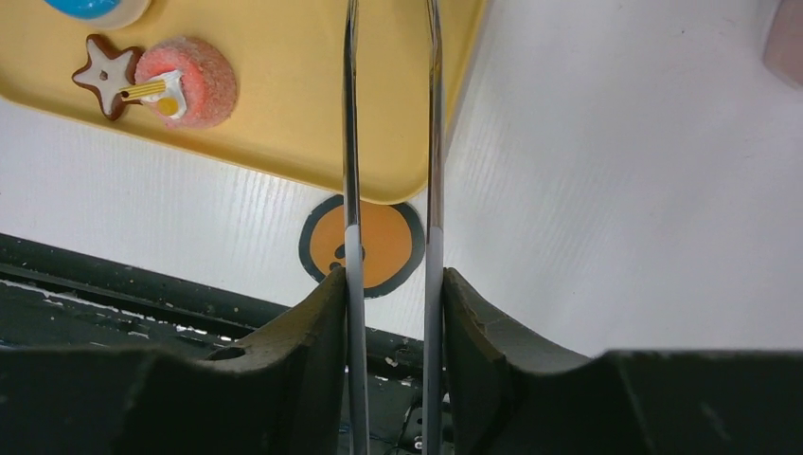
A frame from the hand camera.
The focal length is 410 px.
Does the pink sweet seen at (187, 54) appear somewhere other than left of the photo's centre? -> no
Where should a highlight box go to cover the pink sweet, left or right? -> left
